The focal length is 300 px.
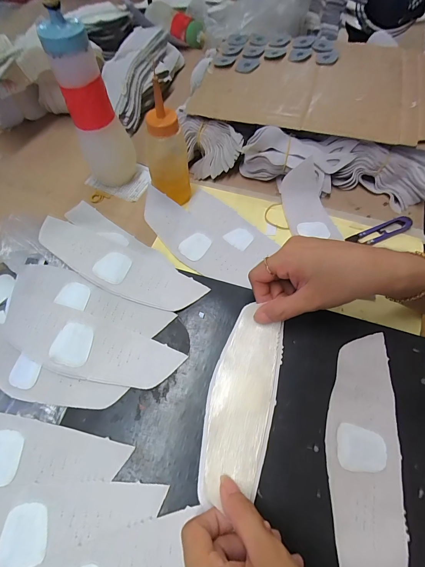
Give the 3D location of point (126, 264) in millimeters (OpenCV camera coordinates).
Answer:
(-93, -20, 322)

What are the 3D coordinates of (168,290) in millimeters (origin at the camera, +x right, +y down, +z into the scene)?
(-46, 8, 313)

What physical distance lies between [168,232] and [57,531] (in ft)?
0.98

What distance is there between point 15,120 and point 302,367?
23.14 inches

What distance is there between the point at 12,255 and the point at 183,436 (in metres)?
0.26

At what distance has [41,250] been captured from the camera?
0.32 m

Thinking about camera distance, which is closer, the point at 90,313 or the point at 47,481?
the point at 47,481

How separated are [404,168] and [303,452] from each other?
0.36 m

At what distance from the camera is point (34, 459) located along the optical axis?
9.44 inches

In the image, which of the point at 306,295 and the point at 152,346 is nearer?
the point at 306,295

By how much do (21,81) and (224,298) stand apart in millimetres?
440

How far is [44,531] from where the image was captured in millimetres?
217

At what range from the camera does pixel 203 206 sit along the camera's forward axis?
401 mm

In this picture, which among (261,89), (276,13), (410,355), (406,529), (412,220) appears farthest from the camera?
(276,13)

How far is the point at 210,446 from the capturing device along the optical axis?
0.24 metres

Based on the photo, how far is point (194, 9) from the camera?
597 millimetres

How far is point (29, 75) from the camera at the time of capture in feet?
1.38

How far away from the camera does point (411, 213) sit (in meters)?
0.39

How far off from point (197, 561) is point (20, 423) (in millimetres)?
179

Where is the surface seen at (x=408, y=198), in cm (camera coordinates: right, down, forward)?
(26.0, -11.2, 39.3)

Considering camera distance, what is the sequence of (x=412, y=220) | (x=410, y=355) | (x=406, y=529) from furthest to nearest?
1. (x=412, y=220)
2. (x=410, y=355)
3. (x=406, y=529)

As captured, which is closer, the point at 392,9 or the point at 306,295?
the point at 306,295

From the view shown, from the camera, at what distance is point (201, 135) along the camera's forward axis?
0.41 metres
